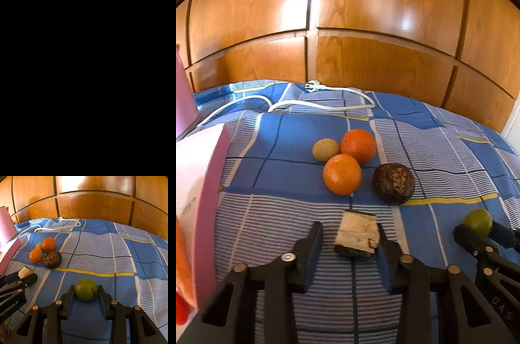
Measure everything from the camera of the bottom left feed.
What would you say the width of the green fruit @ <85, 289> is? Roughly is fine. -> ~31 millimetres
